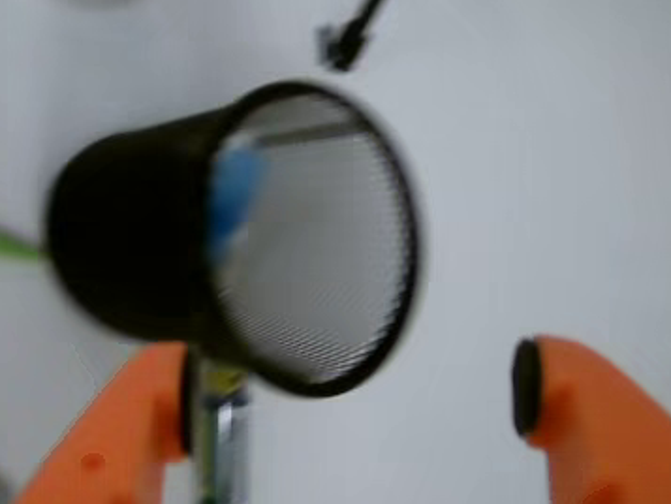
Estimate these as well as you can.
Query: What's the camera's distance to point 478,380? (Unit: centimeters) A rough figure will do.
Result: 42
Query: What's the camera's distance to point 358,61? (Unit: centimeters) A rough figure will do.
Result: 34
Query: What's the camera's distance to point 442,352? (Unit: centimeters) A rough figure will do.
Result: 40
Query: What's the camera's distance to point 0,266? (Unit: centimeters) A rough figure will do.
Result: 21
Query: What's the camera's distance to point 324,405? (Unit: centimeters) A rough figure will do.
Result: 33
Query: What's the camera's distance to point 592,160? (Unit: centimeters) A rough figure will do.
Result: 50
Query: If I'm looking through this camera, how far away is point 6,373? (Unit: centimeters) A rough figure will do.
Result: 21
Query: Distance between point 358,61 and point 442,352 please
(Unit: centimeters) A rough figure will do.
Result: 18
